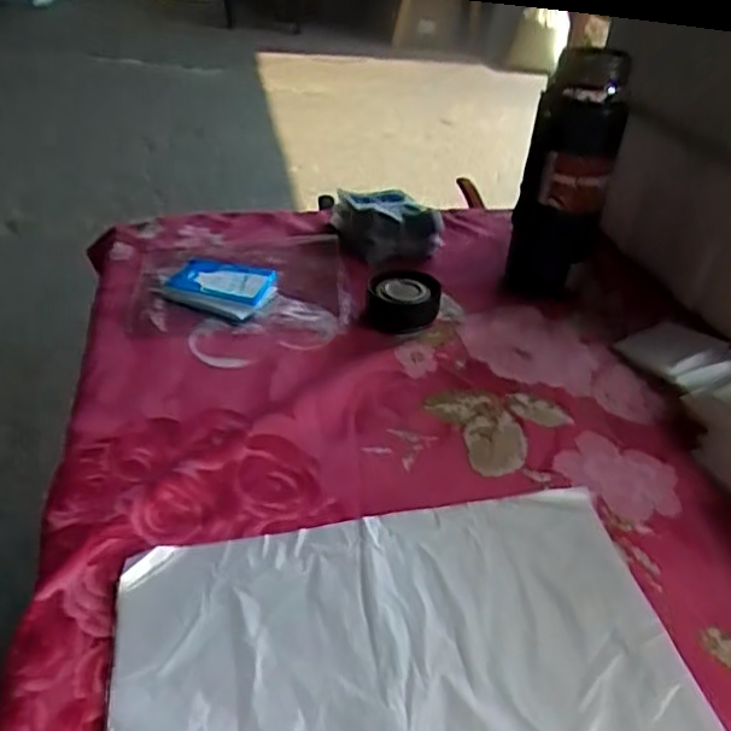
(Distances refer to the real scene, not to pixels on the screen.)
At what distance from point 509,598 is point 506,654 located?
0.120 feet

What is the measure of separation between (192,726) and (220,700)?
0.061ft

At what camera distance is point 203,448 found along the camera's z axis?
49.2 cm

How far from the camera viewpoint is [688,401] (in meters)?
0.537

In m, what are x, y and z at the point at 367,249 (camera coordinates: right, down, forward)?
(0.002, -0.115, 0.690)

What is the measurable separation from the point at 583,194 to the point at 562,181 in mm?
31

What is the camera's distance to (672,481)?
19.66 inches

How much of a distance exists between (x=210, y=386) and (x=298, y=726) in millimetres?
275

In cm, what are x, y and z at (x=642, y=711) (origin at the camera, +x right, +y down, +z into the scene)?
(14.3, 17.9, 36.0)

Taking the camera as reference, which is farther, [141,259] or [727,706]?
[141,259]

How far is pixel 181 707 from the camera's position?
1.146 feet

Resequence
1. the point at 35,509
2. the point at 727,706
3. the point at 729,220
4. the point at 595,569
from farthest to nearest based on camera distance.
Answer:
1. the point at 35,509
2. the point at 729,220
3. the point at 595,569
4. the point at 727,706

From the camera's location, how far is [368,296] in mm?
627

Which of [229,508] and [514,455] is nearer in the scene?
[229,508]

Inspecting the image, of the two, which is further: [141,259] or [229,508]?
[141,259]

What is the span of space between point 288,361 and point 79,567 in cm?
23.1

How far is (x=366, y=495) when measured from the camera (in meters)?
0.464

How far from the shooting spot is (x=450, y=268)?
734mm

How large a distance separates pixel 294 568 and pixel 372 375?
0.192 m

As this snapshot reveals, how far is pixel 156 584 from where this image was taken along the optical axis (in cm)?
39.7

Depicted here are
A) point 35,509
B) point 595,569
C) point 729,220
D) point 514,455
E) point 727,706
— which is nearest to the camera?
point 727,706

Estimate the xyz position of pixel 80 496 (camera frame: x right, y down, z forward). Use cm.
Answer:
(-18.9, 8.7, 46.1)

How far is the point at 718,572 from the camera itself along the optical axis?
1.443 feet
